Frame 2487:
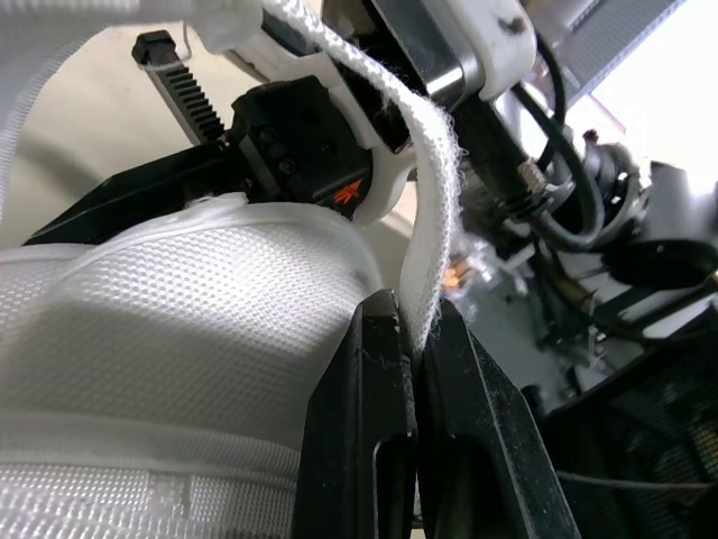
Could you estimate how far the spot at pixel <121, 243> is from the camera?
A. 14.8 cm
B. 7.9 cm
B. 7.9 cm
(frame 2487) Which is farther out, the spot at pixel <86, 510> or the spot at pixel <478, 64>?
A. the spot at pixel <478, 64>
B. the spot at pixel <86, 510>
A. the spot at pixel <478, 64>
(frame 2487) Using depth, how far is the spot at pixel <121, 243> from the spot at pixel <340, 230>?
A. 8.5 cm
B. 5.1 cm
B. 5.1 cm
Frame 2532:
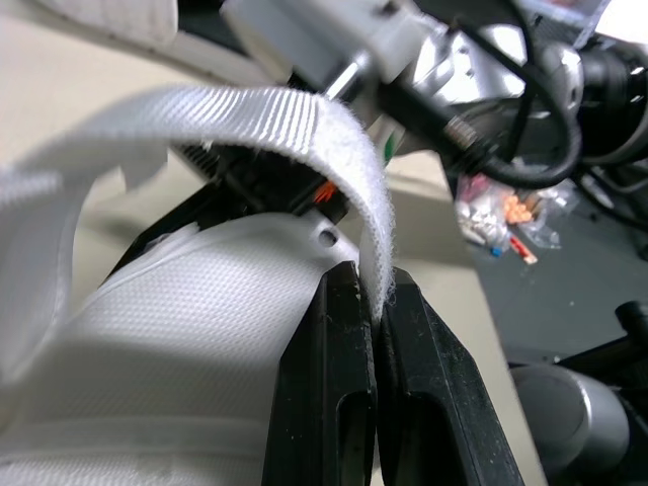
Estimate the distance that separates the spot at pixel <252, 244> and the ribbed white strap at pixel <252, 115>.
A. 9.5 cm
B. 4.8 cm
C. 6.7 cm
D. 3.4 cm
B. 4.8 cm
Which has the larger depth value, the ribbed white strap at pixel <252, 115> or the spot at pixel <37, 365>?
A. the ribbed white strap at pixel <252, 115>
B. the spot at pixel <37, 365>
B. the spot at pixel <37, 365>
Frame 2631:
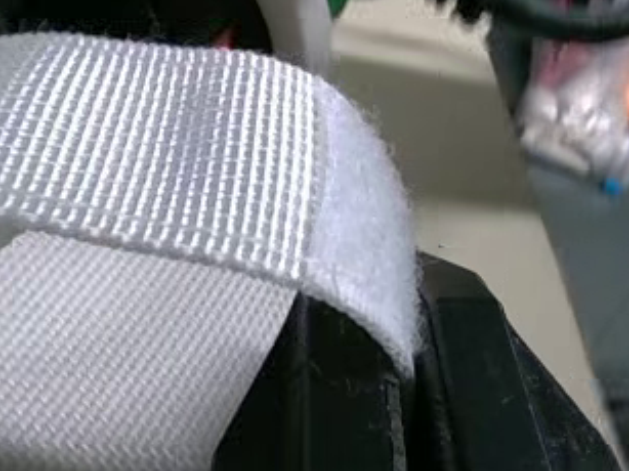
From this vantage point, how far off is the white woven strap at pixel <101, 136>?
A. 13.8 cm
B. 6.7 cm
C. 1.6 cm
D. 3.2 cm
B. 6.7 cm
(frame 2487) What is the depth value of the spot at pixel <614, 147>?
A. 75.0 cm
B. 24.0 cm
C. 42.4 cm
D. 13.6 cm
B. 24.0 cm
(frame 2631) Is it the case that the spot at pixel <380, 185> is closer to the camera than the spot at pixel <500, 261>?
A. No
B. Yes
B. Yes
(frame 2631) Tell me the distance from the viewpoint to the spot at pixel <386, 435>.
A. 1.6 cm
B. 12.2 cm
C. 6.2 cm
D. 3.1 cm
C. 6.2 cm
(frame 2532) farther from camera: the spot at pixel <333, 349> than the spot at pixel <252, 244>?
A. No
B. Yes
A. No
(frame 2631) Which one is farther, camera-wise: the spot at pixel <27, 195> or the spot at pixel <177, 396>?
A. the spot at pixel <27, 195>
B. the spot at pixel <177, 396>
B. the spot at pixel <177, 396>
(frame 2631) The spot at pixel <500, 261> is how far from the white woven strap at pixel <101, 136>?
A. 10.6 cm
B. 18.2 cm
B. 18.2 cm
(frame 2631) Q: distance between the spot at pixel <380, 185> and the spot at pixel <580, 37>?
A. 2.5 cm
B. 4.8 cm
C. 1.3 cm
B. 4.8 cm
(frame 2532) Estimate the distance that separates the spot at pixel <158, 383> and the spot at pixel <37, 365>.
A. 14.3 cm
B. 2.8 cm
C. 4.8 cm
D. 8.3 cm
B. 2.8 cm
